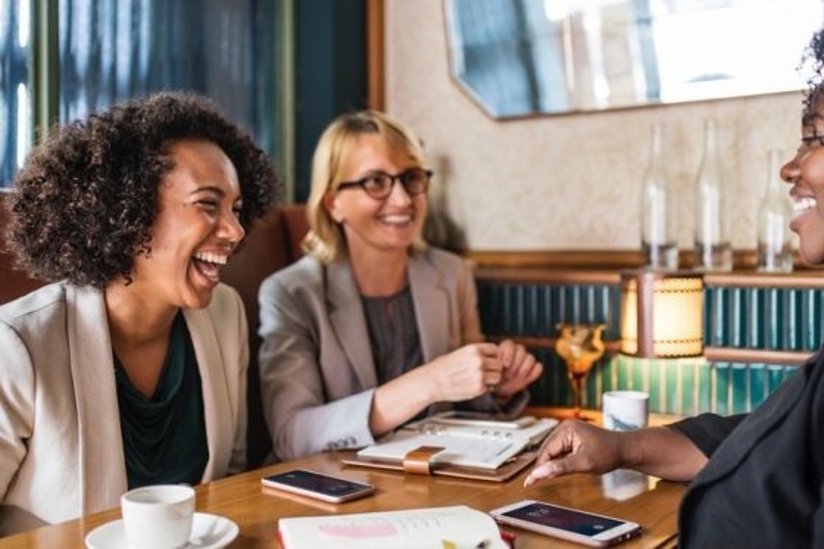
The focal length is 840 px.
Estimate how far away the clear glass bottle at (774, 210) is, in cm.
245.7
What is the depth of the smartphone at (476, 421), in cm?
198.3
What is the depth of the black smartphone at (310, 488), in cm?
147.5
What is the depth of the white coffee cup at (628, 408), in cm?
184.3
